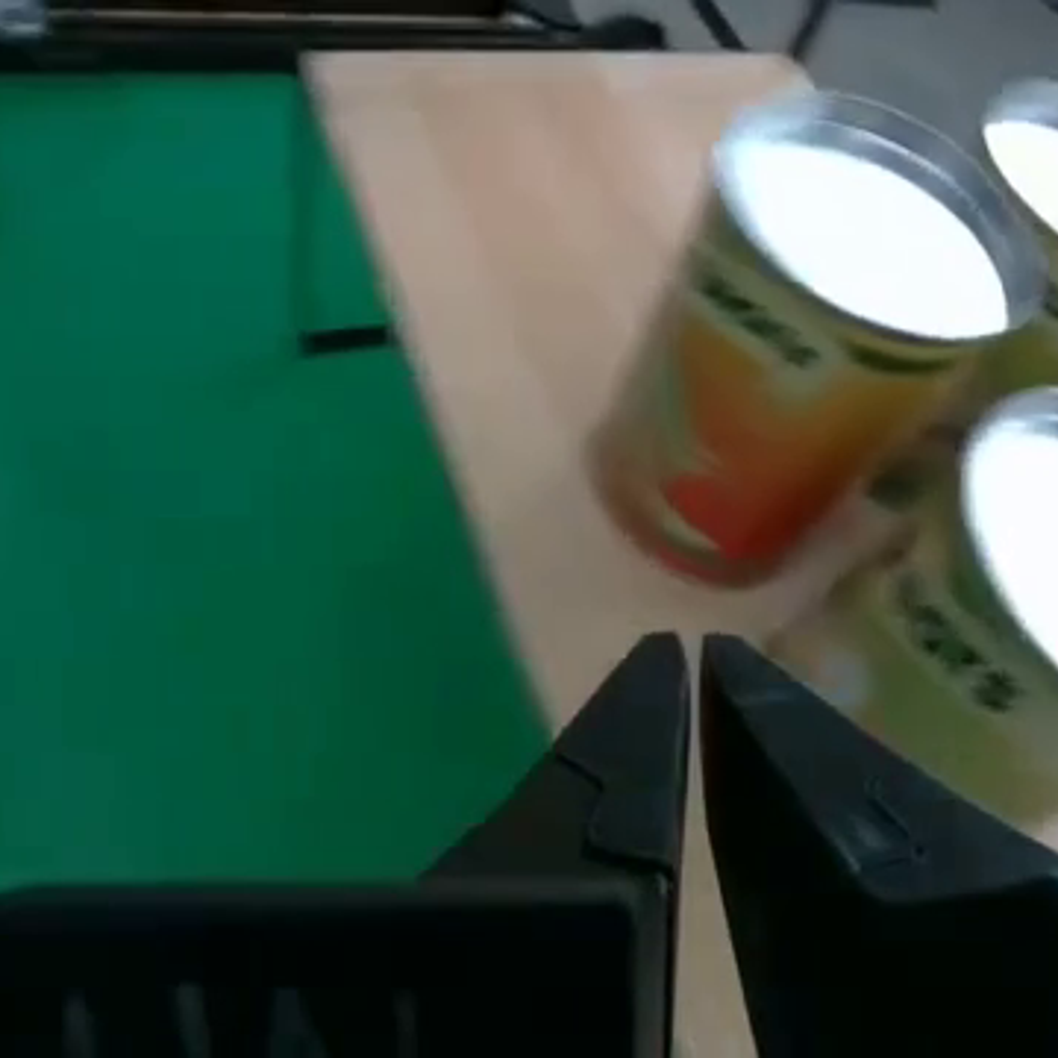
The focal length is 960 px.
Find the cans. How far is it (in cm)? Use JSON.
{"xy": [865, 324], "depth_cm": 17.3}
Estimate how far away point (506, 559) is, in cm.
23.7
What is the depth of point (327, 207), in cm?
46.8
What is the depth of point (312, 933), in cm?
3.5
